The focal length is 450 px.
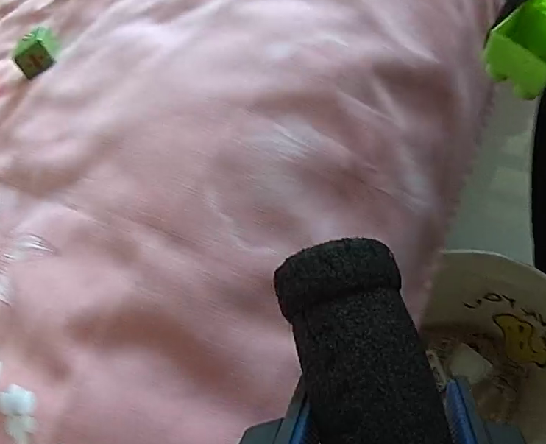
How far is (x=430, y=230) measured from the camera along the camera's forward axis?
10.52 inches

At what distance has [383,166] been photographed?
22.3cm

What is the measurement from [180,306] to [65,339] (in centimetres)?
6.1

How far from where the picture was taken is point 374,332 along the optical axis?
9.4 centimetres

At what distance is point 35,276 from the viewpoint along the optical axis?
21.1cm

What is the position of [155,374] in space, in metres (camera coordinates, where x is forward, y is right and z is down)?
(0.178, -0.052, 0.061)

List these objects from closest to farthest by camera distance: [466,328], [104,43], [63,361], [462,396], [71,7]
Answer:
[462,396] < [63,361] < [104,43] < [71,7] < [466,328]

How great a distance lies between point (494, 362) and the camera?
55.6 cm

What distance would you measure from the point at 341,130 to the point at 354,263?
0.417ft

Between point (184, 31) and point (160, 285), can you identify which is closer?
point (160, 285)

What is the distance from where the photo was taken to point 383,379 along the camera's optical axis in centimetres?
8.9

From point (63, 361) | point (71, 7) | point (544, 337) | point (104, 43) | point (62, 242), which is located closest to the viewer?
point (63, 361)

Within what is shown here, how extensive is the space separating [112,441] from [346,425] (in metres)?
0.128

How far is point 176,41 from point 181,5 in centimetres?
4.8

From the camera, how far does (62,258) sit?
0.209 meters

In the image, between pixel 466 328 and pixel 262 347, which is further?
pixel 466 328

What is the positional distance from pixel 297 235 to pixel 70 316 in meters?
0.113

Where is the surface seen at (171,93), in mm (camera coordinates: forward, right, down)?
(230, -56, -68)

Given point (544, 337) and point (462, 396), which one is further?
point (544, 337)

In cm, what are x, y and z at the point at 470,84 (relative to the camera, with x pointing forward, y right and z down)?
(27.0, 12.6, -9.5)

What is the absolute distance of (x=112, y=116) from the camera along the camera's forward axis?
0.793 feet

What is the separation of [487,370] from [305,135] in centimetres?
50.4

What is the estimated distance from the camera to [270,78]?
21.8 centimetres
